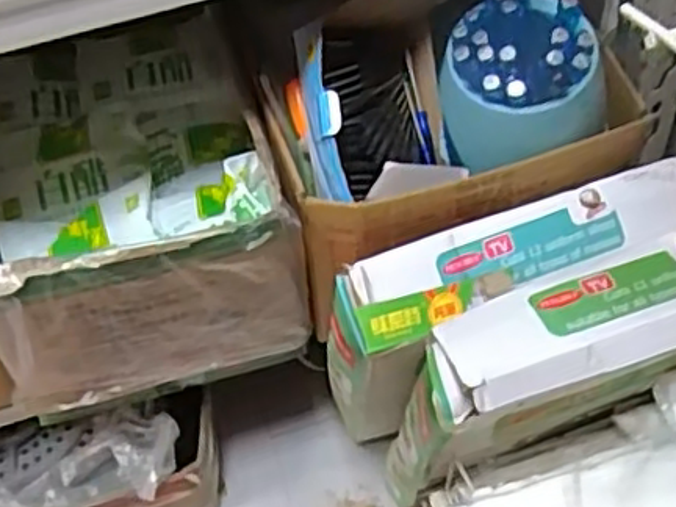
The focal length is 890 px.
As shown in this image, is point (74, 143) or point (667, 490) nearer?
point (667, 490)

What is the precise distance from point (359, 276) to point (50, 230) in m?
0.260

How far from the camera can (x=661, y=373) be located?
24.43 inches

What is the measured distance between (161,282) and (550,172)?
276mm

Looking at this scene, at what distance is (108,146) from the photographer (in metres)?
0.720

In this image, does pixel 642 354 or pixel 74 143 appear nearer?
pixel 642 354

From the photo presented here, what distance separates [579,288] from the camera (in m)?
0.556

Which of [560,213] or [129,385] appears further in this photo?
[129,385]

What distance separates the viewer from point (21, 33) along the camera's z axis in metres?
0.497

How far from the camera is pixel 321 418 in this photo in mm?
892

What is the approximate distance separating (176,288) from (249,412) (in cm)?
33.8

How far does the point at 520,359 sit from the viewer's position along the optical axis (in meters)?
0.525

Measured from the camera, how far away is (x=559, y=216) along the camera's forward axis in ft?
2.003

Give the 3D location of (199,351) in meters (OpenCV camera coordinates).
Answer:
(-0.104, 0.074, 0.672)

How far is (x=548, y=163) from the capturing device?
0.611 m

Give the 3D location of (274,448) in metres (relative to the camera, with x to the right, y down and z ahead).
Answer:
(-0.063, 0.192, 0.886)

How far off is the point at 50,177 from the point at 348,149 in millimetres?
255

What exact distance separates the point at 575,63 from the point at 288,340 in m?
0.293

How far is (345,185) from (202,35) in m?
0.276

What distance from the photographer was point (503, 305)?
55.9cm

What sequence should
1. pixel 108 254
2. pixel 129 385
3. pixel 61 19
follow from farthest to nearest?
pixel 129 385 > pixel 108 254 > pixel 61 19

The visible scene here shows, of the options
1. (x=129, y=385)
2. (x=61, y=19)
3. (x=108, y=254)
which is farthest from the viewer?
(x=129, y=385)

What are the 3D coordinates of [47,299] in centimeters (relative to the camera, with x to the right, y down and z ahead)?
(-19.1, 3.0, 58.3)
